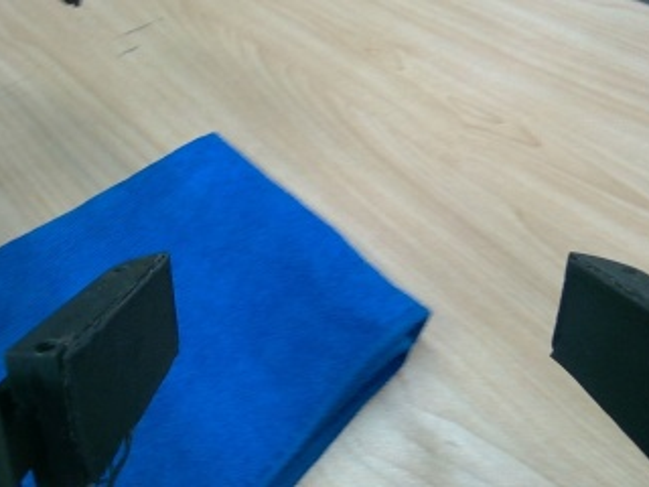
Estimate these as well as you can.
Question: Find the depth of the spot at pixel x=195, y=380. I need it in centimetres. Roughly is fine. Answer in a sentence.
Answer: Relative to the camera, the spot at pixel x=195, y=380 sits at a depth of 16 centimetres.

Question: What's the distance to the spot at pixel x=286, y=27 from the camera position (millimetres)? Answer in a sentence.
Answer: The spot at pixel x=286, y=27 appears at a camera distance of 316 millimetres.

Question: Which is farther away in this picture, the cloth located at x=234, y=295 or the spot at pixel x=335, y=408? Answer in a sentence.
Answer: Of the cloth located at x=234, y=295 and the spot at pixel x=335, y=408, the one with the larger depth is the cloth located at x=234, y=295.

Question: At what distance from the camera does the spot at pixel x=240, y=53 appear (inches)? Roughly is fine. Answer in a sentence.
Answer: Relative to the camera, the spot at pixel x=240, y=53 sits at a depth of 12 inches.

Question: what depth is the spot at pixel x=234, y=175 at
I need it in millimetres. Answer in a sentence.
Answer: The camera sees the spot at pixel x=234, y=175 at a depth of 211 millimetres.

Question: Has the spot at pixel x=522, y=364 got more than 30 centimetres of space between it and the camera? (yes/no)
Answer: No

